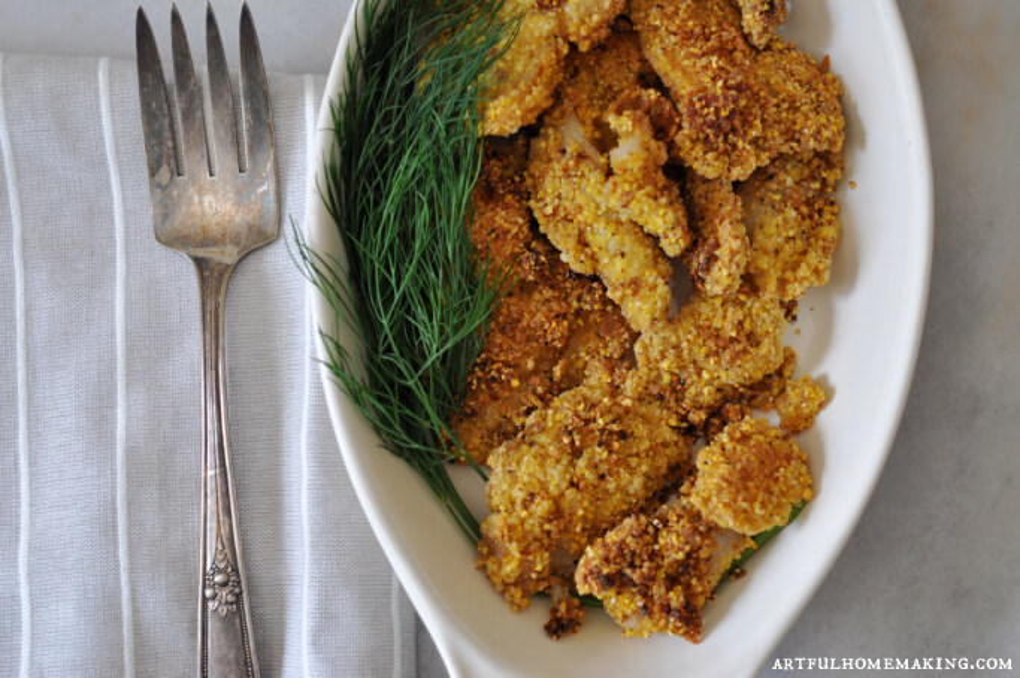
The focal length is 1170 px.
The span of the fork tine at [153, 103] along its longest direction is 1.6 inches.
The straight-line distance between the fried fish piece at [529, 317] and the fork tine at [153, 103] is 3.9 inches.
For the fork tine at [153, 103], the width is 0.2 inches.
